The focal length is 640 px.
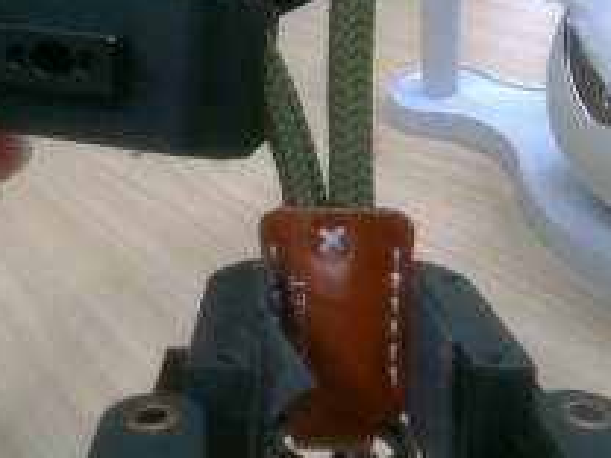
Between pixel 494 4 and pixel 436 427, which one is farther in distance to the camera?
pixel 494 4

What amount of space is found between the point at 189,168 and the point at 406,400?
289 millimetres

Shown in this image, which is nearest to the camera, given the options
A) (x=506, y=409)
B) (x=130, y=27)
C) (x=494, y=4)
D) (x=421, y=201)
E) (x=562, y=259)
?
(x=506, y=409)

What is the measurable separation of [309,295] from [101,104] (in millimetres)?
42

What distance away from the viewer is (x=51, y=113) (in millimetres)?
96

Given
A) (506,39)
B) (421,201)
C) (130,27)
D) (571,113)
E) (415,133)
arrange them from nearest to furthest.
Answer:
(130,27) < (571,113) < (421,201) < (415,133) < (506,39)

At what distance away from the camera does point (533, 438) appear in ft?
0.220

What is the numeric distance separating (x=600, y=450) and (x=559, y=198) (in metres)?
0.230

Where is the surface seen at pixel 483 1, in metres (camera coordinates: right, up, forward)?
(0.128, 0.165, 0.481)

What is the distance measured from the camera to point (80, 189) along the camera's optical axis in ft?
1.180

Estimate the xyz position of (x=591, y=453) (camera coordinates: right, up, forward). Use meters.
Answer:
(0.027, -0.021, 0.060)

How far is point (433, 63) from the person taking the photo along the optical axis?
35.2cm

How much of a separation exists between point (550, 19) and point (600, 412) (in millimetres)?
427

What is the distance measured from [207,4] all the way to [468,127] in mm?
271

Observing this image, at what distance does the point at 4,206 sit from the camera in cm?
35.9

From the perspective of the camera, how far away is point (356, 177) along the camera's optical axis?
0.285 feet

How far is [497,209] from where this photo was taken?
29.6cm

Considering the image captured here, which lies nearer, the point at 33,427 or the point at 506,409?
the point at 506,409

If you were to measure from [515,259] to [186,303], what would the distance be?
0.140m

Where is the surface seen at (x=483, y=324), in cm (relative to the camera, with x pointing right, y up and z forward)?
(2.2, -1.2, 7.9)

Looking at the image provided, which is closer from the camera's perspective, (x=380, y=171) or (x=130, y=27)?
(x=130, y=27)

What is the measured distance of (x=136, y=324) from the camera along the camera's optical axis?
270mm

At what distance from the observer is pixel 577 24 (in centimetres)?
23.2
